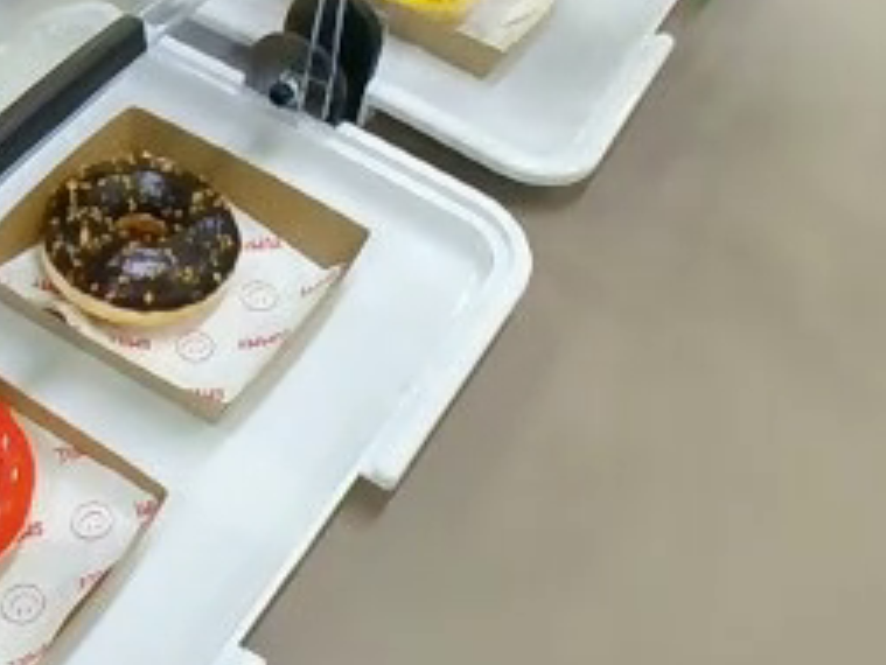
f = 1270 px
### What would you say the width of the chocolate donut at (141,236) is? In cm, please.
It measures about 9.0cm.

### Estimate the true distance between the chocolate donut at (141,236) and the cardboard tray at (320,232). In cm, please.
roughly 8.9cm

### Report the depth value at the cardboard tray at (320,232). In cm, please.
It's roughly 60.7cm from the lens.

